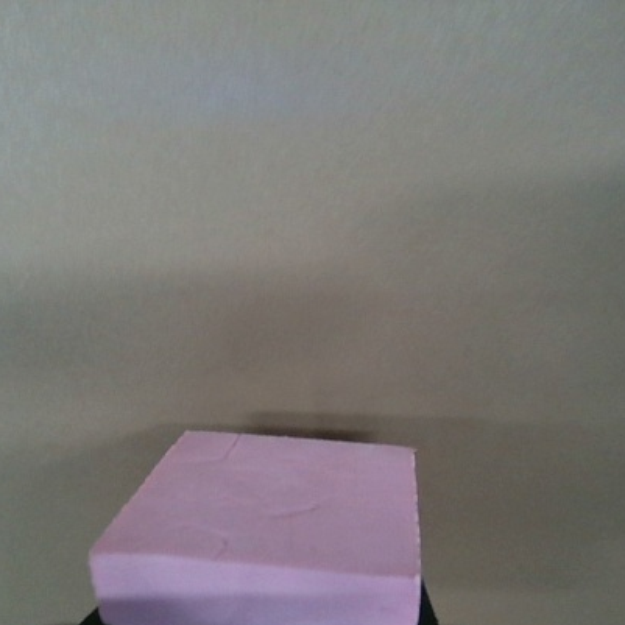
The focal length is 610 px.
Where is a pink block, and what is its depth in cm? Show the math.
Pixel: (254, 575)
Edges: (95, 589), (418, 589)
Span in the image = 418 - 95 = 323 px
True span ≈ 6.2 cm
Distance from the camera = focal length * true span / span in the image = 610 * 6.2 / 323 = 11.7 cm
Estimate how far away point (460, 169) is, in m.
0.158
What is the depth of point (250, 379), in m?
0.183
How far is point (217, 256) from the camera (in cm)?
16.9
